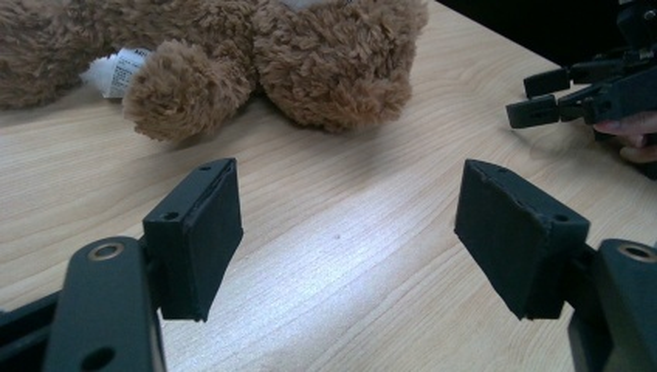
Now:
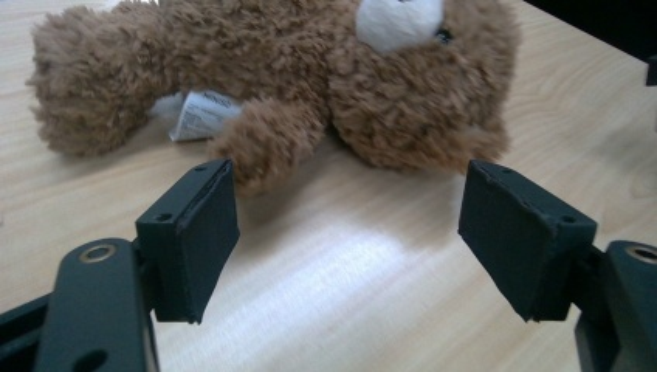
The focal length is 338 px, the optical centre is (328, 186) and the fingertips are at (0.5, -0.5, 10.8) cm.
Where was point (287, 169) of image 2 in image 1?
[207, 108]
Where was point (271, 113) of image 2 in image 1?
[190, 52]
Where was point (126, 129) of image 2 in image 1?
[56, 84]
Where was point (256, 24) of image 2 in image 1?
out of view
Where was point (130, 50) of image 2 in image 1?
[61, 4]
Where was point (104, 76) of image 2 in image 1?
[32, 26]
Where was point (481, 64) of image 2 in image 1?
[381, 20]
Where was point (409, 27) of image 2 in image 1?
out of view
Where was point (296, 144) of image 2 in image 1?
[216, 85]
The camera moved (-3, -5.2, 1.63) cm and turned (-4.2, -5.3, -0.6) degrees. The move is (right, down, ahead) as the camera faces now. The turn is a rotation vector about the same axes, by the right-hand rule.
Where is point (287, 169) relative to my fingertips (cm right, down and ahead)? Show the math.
In image 1: (207, 108)
Lens distortion: small
Corrected for the turn = (207, 108) rotated by (4.2, 5.3, 0.6) degrees = (240, 83)
Disparity in y = 83 - 169 = -86 px
Pixels from centre = 83 - 186 = -103 px
Depth = (focal length * move down - pixels from centre * move ahead) / disparity = (338 * (-5.2) - (-103) * 1.63) / (-86) = (-1757.6 - (-167.89)) / (-86) = -1589.71 / (-86) = 18.5 cm
Right of the camera = (x - centre x) * depth / focal length = (287 - 328) * 18.5 / 338 = -2.2 cm
Down from the camera = (y - centre y) * depth / focal length = (169 - 186) * 18.5 / 338 = -0.9 cm
From the fingertips = (right, down, depth) - fingertips = (-2.2, -0.9, 18.5) - (0.5, -0.5, 10.8) = (-2.7, -0.4, 7.7) cm
Would closing now pinch that exact spot? no
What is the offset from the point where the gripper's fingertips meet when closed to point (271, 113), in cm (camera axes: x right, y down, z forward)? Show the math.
In image 1: (190, 52)
Lens distortion: small
Corrected for the turn = (190, 52) rotated by (4.2, 5.3, 0.6) degrees = (223, 26)
Disparity in y = 26 - 113 = -87 px
Pixels from centre = 26 - 186 = -160 px
Depth = (focal length * move down - pixels from centre * move ahead) / disparity = (338 * (-5.2) - (-160) * 1.63) / (-87) = (-1757.6 - (-260.8)) / (-87) = -1496.8 / (-87) = 17.2 cm
Right of the camera = (x - centre x) * depth / focal length = (271 - 328) * 17.2 / 338 = -2.9 cm
Down from the camera = (y - centre y) * depth / focal length = (113 - 186) * 17.2 / 338 = -3.7 cm
From the fingertips = (right, down, depth) - fingertips = (-2.9, -3.7, 17.2) - (0.5, -0.5, 10.8) = (-3.4, -3.2, 6.4) cm
Would closing now pinch that exact spot? no
